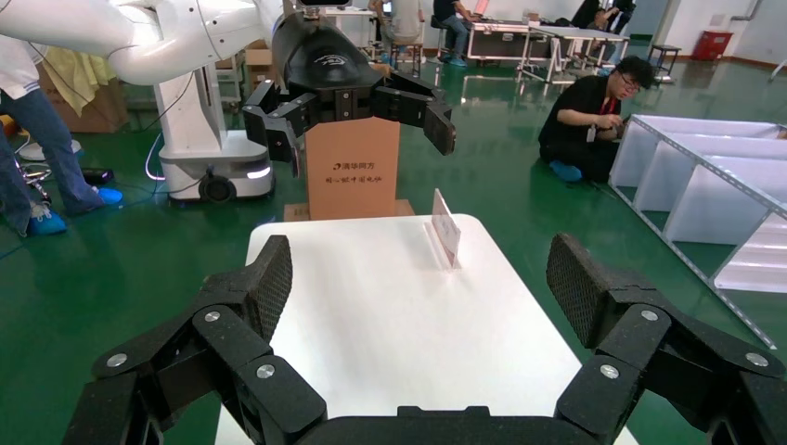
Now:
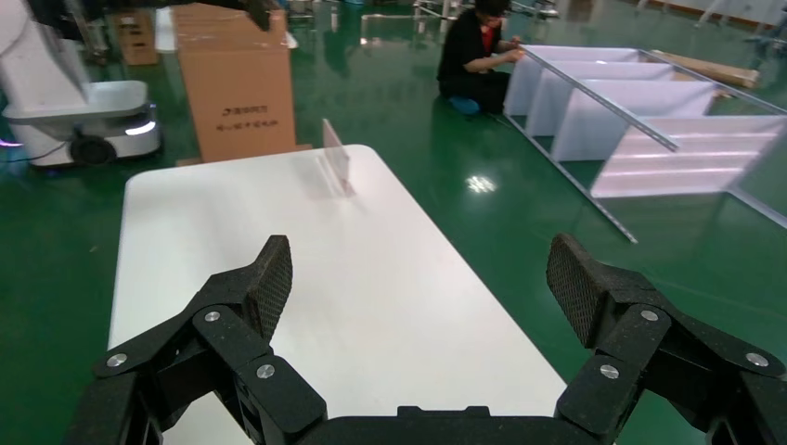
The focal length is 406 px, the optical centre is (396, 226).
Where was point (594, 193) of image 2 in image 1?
[718, 282]
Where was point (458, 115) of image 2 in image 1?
[558, 181]
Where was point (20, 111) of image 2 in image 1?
[171, 153]
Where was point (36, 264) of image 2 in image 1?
[159, 286]
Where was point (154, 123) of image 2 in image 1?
[270, 168]
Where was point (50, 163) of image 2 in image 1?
[184, 197]
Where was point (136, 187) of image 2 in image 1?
[257, 236]
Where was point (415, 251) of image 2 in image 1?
[523, 341]
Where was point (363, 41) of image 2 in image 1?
[463, 100]
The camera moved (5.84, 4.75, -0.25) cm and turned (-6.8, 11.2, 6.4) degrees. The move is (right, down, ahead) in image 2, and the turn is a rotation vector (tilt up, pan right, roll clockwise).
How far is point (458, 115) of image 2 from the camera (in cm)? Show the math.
Same point in image 1: (558, 181)
Lens distortion: small
Corrected for the turn = (558, 181) rotated by (6.8, -11.2, -6.4) degrees = (466, 122)
Disparity in x = 466 − 458 = 8 px, too small to triangulate
Estimated depth ≈ 275.2 cm
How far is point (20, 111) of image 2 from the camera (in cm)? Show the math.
Same point in image 1: (171, 153)
Lens distortion: small
Corrected for the turn = (171, 153) rotated by (6.8, -11.2, -6.4) degrees = (33, 122)
Disparity in x = 33 − 20 = 13 px
Pixels from centre = 33 − 396 = -363 px
Depth = (focal length × move right − pixels from centre × move ahead) ÷ disparity = (406 × 5.84 − (-363) × (-0.25)) ÷ 13 = (2371.04 − 90.75) ÷ 13 = 2280.29 ÷ 13 = 175.4 cm
